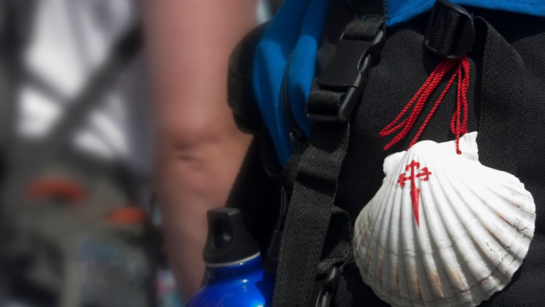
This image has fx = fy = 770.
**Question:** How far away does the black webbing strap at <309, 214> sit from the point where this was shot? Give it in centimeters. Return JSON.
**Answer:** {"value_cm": 50.2}

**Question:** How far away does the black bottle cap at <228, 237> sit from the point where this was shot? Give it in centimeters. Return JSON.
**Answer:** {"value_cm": 54.5}

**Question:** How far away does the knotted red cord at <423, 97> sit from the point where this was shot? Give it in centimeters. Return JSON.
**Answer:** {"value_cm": 47.1}

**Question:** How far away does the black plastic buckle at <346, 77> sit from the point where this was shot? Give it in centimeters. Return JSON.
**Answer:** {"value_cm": 48.9}

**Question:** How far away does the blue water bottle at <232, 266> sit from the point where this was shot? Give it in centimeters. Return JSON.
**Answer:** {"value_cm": 52.9}

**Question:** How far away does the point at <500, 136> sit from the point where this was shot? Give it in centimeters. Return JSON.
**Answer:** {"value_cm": 45.7}

